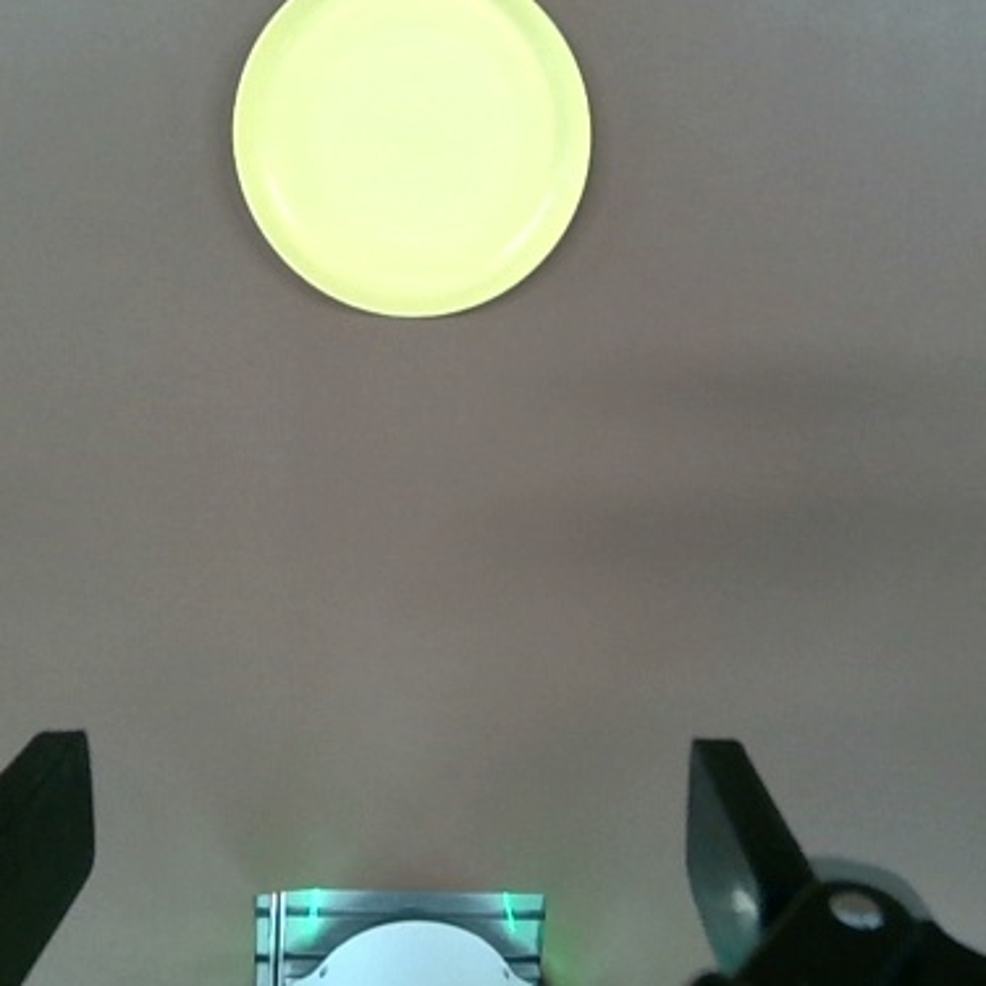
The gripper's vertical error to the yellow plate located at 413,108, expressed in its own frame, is 17 cm up.
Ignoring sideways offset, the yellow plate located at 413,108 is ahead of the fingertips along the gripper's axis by 39 cm.
